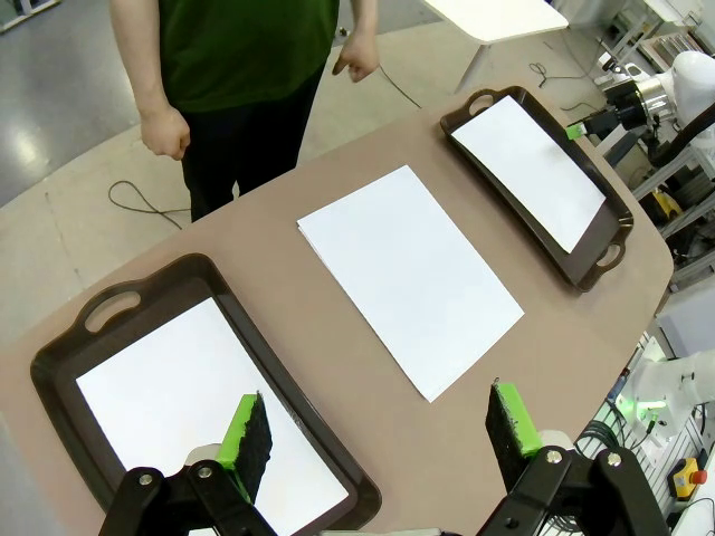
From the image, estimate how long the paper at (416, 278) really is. 0.302 meters
